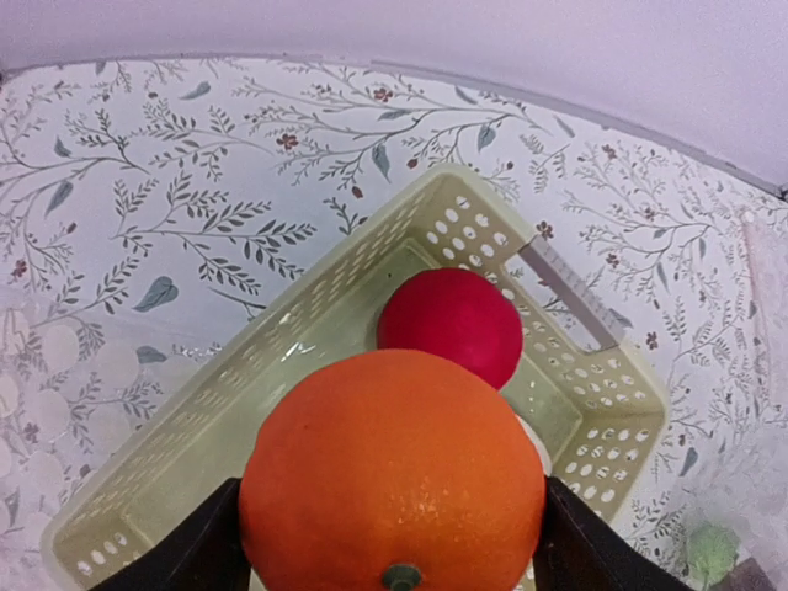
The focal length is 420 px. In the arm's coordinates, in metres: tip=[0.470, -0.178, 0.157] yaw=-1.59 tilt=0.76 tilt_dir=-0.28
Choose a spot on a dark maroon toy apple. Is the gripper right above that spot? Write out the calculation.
Dark maroon toy apple: at (450, 314)
Where the gripper would land: (391, 502)
Error right in the picture ≈ 0.050 m
Error up in the picture ≈ 0.069 m
Picture right, in the arm's axes = (cos(yaw), sin(yaw)) = (cos(-1.59), sin(-1.59)) = (-0.019, -1.000)
Picture up, in the arm's axes = (-sin(yaw), cos(yaw)) = (1.000, -0.019)
Move = error right · picture right + error up · picture up = 0.050 · (-0.019, -1.000) + 0.069 · (1.000, -0.019) = (0.068, -0.051) m
Target = tip + move = (0.470, -0.178) + (0.068, -0.051) = (0.538, -0.229) m
Length of the move = √(0.068² + (-0.051)²) = 0.085 m
Lined up (within 0.02 m)? 0.085 ≥ 0.02, so no
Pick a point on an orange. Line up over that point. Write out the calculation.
Orange: at (392, 461)
Where the gripper would land: (391, 502)
Error right in the picture ≈ -0.007 m
Error up in the picture ≈ 0.014 m
Picture right, in the arm's axes = (cos(yaw), sin(yaw)) = (cos(-1.59), sin(-1.59)) = (-0.019, -1.000)
Picture up, in the arm's axes = (-sin(yaw), cos(yaw)) = (1.000, -0.019)
Move = error right · picture right + error up · picture up = -0.007 · (-0.019, -1.000) + 0.014 · (1.000, -0.019) = (0.014, 0.007) m
Target = tip + move = (0.470, -0.178) + (0.014, 0.007) = (0.484, -0.171) m
Length of the move = √(0.014² + 0.007²) = 0.016 m
Lined up before moving (within 0.02 m)? 0.016 < 0.02, so yes
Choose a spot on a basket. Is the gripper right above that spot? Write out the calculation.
Basket: at (595, 406)
Where the gripper would land: (391, 502)
Error right in the picture ≈ 0.181 m
Error up in the picture ≈ 0.018 m
Picture right, in the arm's axes = (cos(yaw), sin(yaw)) = (cos(-1.59), sin(-1.59)) = (-0.019, -1.000)
Picture up, in the arm's axes = (-sin(yaw), cos(yaw)) = (1.000, -0.019)
Move = error right · picture right + error up · picture up = 0.181 · (-0.019, -1.000) + 0.018 · (1.000, -0.019) = (0.015, -0.181) m
Target = tip + move = (0.470, -0.178) + (0.015, -0.181) = (0.485, -0.359) m
Length of the move = √(0.015² + (-0.181)²) = 0.182 m
Lined up (within 0.02 m)? 0.182 ≥ 0.02, so no
